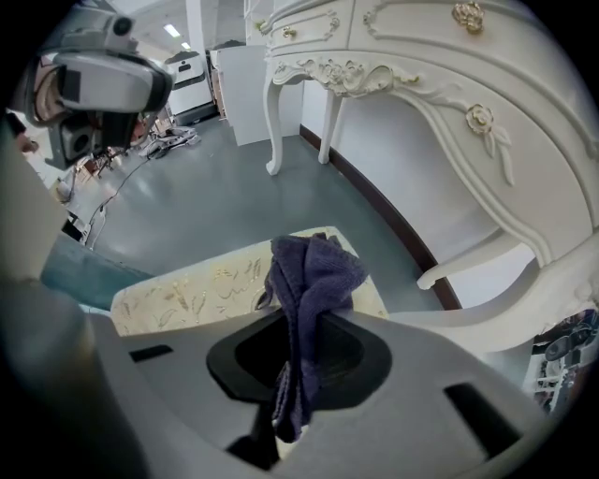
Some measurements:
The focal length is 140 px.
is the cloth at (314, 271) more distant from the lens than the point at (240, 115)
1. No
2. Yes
1
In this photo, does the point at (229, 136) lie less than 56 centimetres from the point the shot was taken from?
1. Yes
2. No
2
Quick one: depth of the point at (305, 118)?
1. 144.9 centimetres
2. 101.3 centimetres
2
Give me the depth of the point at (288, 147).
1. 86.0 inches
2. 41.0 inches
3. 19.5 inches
2
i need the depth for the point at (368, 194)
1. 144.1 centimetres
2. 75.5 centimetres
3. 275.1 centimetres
2
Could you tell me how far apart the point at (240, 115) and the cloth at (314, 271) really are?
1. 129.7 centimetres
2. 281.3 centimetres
1
